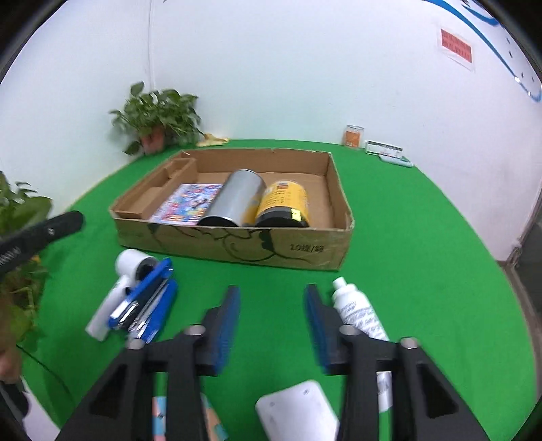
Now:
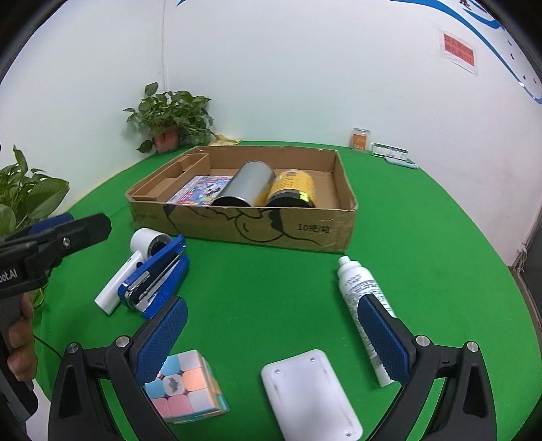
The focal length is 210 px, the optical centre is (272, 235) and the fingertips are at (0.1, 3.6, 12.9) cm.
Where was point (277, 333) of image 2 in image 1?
[271, 363]
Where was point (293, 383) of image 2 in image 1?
[288, 415]
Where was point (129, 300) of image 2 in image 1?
[120, 329]
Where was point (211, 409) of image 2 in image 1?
out of view
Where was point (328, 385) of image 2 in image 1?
[322, 417]
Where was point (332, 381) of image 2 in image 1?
[326, 413]
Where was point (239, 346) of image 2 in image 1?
[234, 378]
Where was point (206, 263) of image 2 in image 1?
[195, 288]
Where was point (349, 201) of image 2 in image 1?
[344, 215]
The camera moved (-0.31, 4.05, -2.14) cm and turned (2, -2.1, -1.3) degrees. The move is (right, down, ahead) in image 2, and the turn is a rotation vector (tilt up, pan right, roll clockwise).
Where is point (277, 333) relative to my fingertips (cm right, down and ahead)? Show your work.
In image 1: (271, 363)
Lens distortion: too large to triangulate
Depth by eye ≈ 22.6 cm
Right of the camera ≈ 0.6 cm
Down from the camera ≈ 11.3 cm
Offset = (right, down, depth) − fingertips = (0.6, 11.3, 22.6) − (0.1, 3.6, 12.9) = (0.5, 7.7, 9.7) cm
Between the fingers? no
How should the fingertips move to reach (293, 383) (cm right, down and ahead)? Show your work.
In image 1: (288, 415)
Lens distortion: too large to triangulate
Depth by eye ≈ 16.2 cm
Right of the camera ≈ 2.0 cm
Down from the camera ≈ 14.0 cm
Offset = (right, down, depth) − fingertips = (2.0, 14.0, 16.2) − (0.1, 3.6, 12.9) = (1.9, 10.4, 3.3) cm
Between the fingers? no
